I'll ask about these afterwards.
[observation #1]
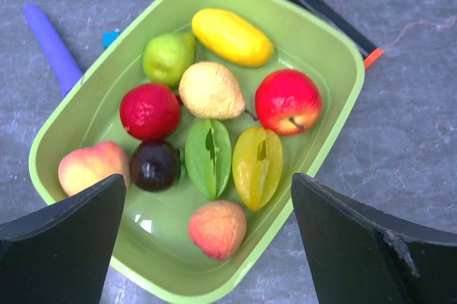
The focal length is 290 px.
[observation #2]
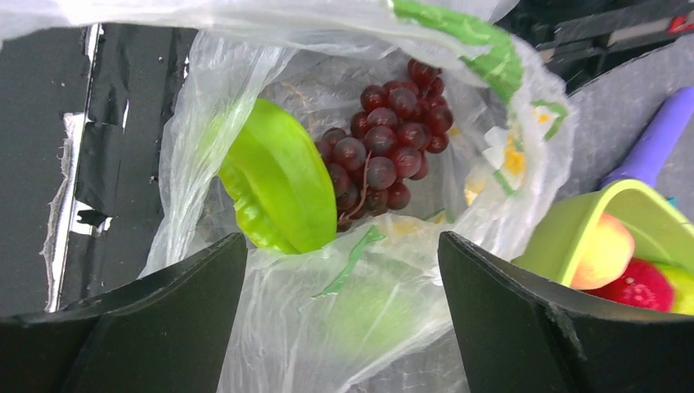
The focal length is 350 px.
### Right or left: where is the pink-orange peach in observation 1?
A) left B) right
A)

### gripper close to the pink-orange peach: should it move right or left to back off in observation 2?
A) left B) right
A)

